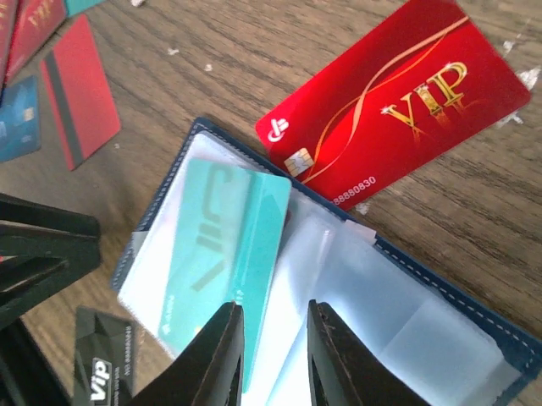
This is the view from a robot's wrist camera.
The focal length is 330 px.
### From the camera's view, is it false that the blue card at pixel (19, 113) is to the left of the gripper?
No.

### If a photographer sorted just the teal VIP card at pixel (232, 213) and the blue card at pixel (19, 113) into near and far layers, would the teal VIP card at pixel (232, 213) go in the background or the foreground?
The foreground.

### After rotating the frame by 180°, which direction from the blue card at pixel (19, 113), left or right, would you look to find the teal VIP card at pixel (232, 213)?
Left.

### If a ripple spread out evenly in all directions from the camera, which object would it pass first, the teal VIP card at pixel (232, 213) or the blue card at pixel (19, 113)?
The teal VIP card.

### If the image is revealed gradually from the bottom up, which of the teal VIP card at pixel (232, 213) or the blue card at pixel (19, 113) appears last?
The blue card.

